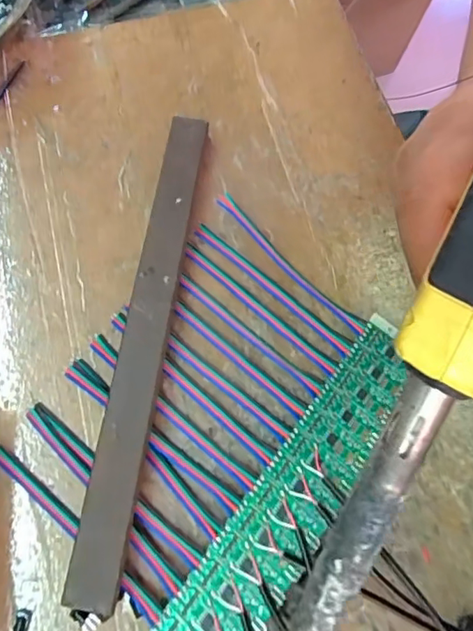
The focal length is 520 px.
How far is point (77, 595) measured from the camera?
22.1 cm

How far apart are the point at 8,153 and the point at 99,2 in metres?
0.118

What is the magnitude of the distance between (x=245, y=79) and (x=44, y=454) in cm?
22.3

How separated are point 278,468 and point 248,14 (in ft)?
0.847

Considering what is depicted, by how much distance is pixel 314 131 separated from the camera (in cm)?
28.4

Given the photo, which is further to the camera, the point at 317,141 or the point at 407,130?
the point at 407,130

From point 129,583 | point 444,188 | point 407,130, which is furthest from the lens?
point 407,130

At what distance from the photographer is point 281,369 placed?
25.8cm

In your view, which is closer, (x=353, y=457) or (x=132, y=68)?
(x=353, y=457)

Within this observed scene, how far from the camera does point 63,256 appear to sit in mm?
261

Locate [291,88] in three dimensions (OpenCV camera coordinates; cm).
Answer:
(3.3, -13.7, 28.6)

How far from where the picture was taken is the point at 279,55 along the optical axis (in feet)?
0.966

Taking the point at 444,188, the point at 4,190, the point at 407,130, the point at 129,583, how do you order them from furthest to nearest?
1. the point at 407,130
2. the point at 4,190
3. the point at 129,583
4. the point at 444,188

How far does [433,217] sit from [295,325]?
0.096 metres

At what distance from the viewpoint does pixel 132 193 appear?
0.882ft

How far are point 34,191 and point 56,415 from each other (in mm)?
113

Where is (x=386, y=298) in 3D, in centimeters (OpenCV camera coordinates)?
(7.5, -1.3, 26.8)

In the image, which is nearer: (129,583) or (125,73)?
(129,583)

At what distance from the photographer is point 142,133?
0.276 m

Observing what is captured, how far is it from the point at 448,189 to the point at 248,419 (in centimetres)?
13.4

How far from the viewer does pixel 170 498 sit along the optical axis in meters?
0.247

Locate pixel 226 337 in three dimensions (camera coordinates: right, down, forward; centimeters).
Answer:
(-0.5, 0.6, 26.1)

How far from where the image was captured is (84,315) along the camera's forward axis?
0.258 m
